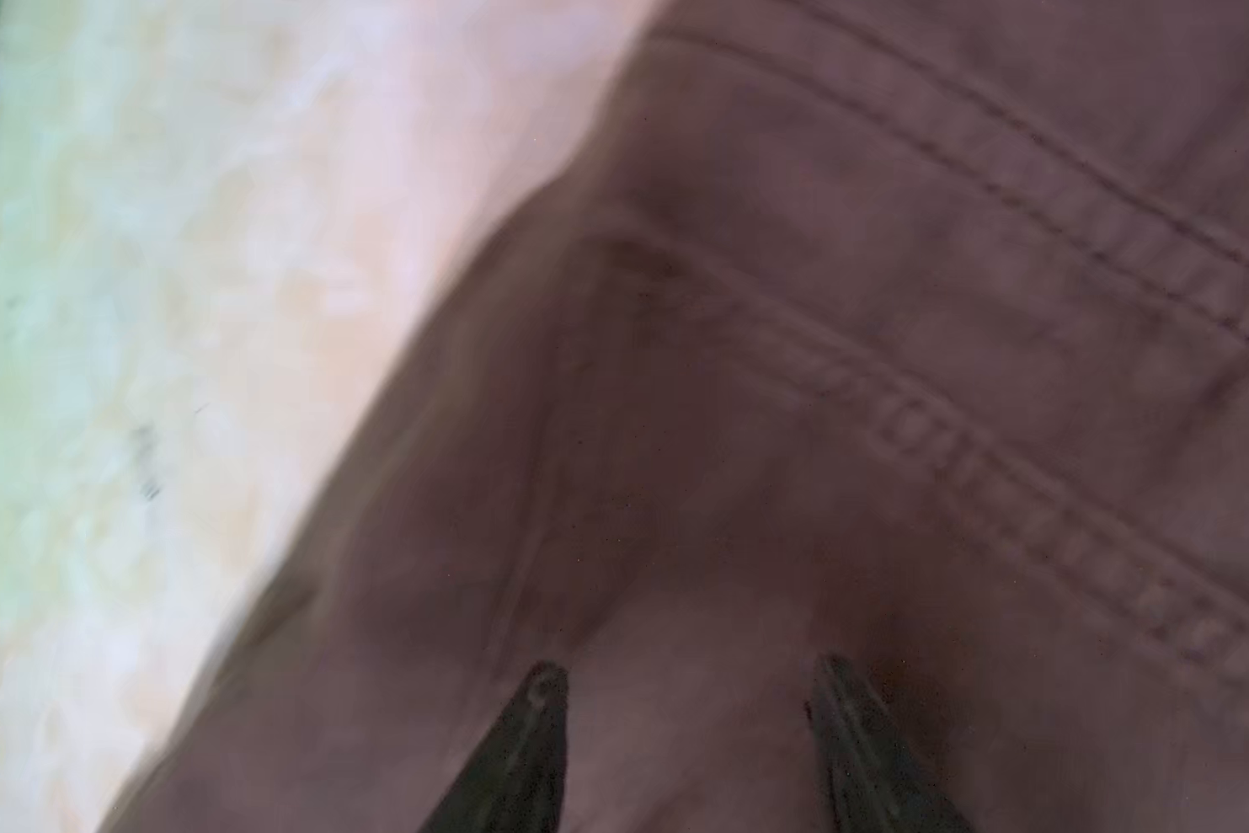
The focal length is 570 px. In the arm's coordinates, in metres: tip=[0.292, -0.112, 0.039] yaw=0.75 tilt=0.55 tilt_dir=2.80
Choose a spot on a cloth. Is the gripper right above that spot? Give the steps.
Cloth: at (961, 355)
Spot straight below the gripper: (709, 664)
Error right in the picture ≈ 0.045 m
Error up in the picture ≈ 0.057 m
Picture right, in the arm's axes = (cos(yaw), sin(yaw)) = (cos(0.75), sin(0.75)) = (0.732, 0.682)
Picture up, in the arm's axes = (-sin(yaw), cos(yaw)) = (-0.682, 0.732)
Move = error right × picture right + error up × picture up = 0.045 × (0.732, 0.682) + 0.057 × (-0.682, 0.732) = (-0.006, 0.072) m
Goal = tip + move = (0.292, -0.112) + (-0.006, 0.072) = (0.286, -0.040) m
Length of the move = √((-0.006)² + 0.072²) = 0.072 m
Lined up (within 0.02 m)? 0.072 ≥ 0.02, so no
